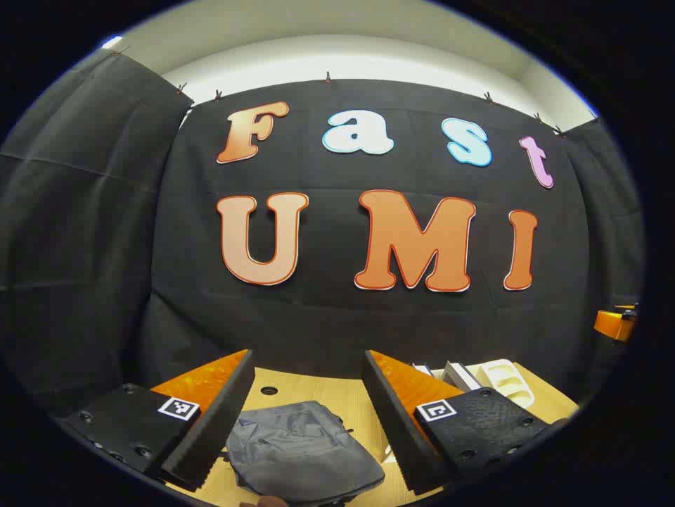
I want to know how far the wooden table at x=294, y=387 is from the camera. The wooden table at x=294, y=387 sits about 63.5 centimetres away.
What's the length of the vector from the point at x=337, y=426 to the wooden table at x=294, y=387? Around 26.6 centimetres.
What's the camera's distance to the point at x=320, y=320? That's 68.7 centimetres.
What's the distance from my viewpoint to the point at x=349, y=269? The camera is 66.4 centimetres from the point at x=349, y=269.
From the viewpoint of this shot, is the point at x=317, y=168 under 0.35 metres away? no
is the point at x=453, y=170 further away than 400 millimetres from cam yes
